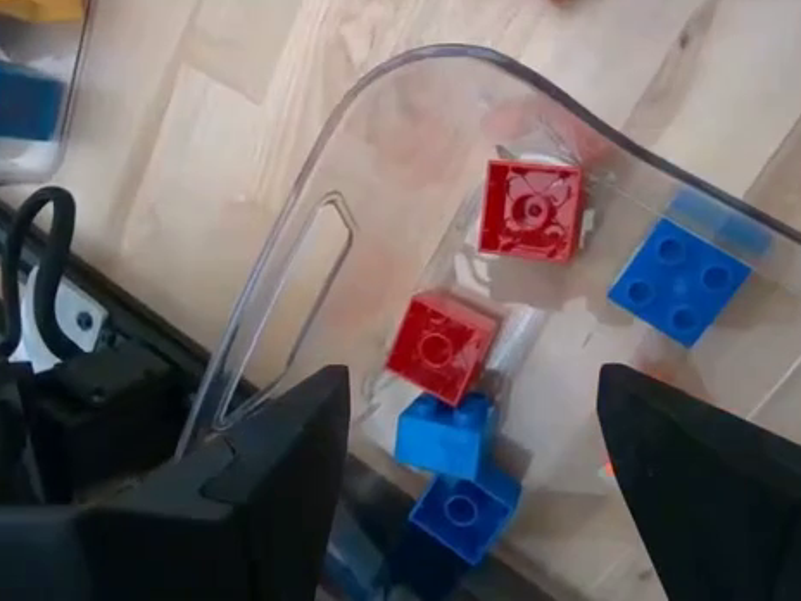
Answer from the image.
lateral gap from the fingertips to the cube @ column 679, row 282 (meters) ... right: 0.073
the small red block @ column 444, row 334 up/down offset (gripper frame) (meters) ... down: 0.029
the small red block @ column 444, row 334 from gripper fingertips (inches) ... 3.9
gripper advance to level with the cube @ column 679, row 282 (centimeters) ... 7.1
